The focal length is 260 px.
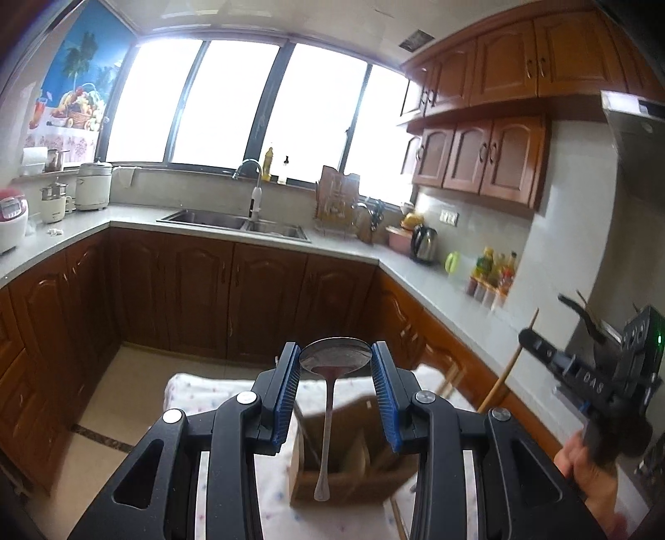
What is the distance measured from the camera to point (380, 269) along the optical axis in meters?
1.204

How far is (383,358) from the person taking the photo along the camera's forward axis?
0.352ft

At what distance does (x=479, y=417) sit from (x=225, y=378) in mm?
1348

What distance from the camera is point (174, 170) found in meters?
1.277

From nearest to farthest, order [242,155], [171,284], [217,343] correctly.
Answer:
[171,284]
[217,343]
[242,155]

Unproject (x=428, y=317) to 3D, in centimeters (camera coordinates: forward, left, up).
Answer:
(82.4, -31.6, -11.3)

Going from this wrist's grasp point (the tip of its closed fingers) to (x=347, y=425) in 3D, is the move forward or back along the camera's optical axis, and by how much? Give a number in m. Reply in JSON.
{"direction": "forward", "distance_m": 0.121}

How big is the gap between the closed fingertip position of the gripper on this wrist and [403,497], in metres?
0.332

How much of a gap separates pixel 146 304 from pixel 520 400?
151.4 centimetres

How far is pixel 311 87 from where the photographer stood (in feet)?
4.627

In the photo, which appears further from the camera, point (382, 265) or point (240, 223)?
point (240, 223)

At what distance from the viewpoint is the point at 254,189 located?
1.338 meters

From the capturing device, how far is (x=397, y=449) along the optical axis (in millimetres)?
68

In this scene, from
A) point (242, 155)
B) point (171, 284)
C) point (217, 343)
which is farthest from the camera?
point (242, 155)

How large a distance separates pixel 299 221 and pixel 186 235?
0.776m

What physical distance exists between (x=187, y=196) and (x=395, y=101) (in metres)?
1.638

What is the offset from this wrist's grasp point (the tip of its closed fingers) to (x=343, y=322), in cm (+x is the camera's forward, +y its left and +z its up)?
(121.8, -4.6, -17.0)

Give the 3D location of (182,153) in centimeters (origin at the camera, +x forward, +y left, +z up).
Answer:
(138.4, 106.6, 90.5)

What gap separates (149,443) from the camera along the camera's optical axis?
1.91 inches

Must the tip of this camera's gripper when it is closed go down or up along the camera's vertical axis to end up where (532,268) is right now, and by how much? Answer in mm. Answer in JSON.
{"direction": "up", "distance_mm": 88}

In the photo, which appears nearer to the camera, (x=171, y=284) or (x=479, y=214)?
(x=171, y=284)

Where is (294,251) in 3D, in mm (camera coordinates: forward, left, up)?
(1130, 182, 142)

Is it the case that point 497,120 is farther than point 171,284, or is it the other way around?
point 171,284

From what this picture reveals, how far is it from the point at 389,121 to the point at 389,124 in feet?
0.079

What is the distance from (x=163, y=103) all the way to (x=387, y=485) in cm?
220.6

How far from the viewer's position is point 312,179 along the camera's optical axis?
5.525ft

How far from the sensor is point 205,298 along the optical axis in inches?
43.69
